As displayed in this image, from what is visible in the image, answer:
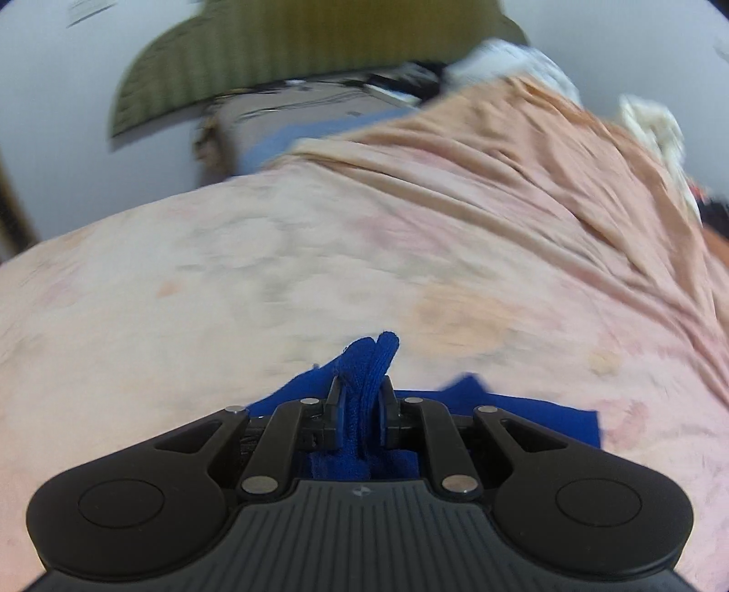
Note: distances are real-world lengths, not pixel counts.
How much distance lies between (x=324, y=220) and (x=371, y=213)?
0.189ft

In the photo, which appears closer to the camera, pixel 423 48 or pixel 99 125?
pixel 99 125

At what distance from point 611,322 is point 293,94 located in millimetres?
1070

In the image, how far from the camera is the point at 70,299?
32.3cm

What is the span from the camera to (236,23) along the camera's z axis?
2.671ft

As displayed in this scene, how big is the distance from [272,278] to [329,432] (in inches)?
10.61

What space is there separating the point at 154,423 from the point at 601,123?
800mm

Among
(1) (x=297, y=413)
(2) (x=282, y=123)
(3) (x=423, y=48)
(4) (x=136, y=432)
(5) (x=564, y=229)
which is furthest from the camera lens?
(3) (x=423, y=48)

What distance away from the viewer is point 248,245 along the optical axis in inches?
14.90

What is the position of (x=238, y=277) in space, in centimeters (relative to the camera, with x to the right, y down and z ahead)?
(-13.1, -2.6, 34.5)

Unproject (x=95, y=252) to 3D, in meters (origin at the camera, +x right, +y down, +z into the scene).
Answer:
(-0.388, -0.072, 0.382)

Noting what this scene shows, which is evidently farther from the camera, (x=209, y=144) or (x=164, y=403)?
(x=209, y=144)

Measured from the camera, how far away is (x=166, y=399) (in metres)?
0.252

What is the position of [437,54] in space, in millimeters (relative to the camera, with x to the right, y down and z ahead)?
(347, -1145, 1244)

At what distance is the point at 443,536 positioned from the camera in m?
0.047

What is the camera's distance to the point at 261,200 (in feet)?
1.452

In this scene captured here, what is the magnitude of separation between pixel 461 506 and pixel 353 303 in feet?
0.888

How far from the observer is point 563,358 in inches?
10.66

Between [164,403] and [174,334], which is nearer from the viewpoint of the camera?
[164,403]

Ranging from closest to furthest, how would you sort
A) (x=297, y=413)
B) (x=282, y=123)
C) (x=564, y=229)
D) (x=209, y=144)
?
(x=297, y=413) → (x=564, y=229) → (x=282, y=123) → (x=209, y=144)

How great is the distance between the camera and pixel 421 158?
464 millimetres

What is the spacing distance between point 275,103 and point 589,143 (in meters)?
0.842

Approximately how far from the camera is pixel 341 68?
44.24 inches
